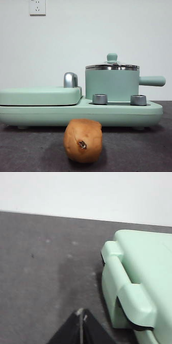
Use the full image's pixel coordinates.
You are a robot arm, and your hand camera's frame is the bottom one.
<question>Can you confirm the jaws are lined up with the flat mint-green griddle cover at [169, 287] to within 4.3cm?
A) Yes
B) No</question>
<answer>B</answer>
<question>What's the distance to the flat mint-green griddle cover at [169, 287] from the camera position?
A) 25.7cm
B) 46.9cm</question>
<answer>A</answer>
